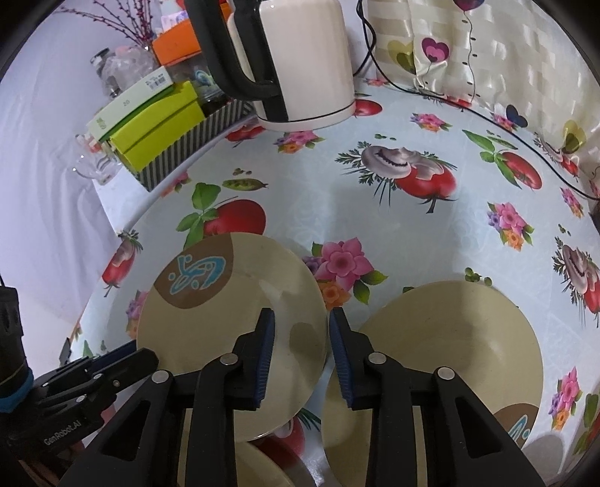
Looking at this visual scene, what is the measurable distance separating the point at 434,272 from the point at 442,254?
0.017m

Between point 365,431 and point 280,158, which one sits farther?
point 280,158

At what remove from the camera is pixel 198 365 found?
135mm

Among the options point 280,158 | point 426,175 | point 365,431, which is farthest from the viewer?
point 280,158

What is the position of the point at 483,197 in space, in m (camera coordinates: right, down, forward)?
(0.173, -0.054, 0.160)

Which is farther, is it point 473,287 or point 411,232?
point 411,232

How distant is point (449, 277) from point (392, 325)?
0.198 ft

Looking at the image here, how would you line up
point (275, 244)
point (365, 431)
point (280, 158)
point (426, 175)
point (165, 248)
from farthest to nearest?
point (280, 158), point (165, 248), point (426, 175), point (275, 244), point (365, 431)

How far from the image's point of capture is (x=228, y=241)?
0.167 m

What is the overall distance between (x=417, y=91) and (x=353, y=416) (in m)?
0.451

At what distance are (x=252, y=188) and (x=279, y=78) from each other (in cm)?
13.3

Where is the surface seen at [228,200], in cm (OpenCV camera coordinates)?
(-7.0, -5.4, 21.8)

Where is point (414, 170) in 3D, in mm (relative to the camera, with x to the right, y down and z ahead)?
(110, -81, 191)

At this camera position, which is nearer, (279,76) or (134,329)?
(134,329)

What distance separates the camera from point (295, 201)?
7.79 inches

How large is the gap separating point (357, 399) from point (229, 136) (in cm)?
33.8

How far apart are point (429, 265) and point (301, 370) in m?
0.110

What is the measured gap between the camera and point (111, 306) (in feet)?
0.621

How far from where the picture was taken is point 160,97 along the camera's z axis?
9.02 inches

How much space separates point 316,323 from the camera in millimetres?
123

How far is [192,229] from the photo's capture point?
0.211 meters

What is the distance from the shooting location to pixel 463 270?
136mm

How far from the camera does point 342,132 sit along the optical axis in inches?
9.52
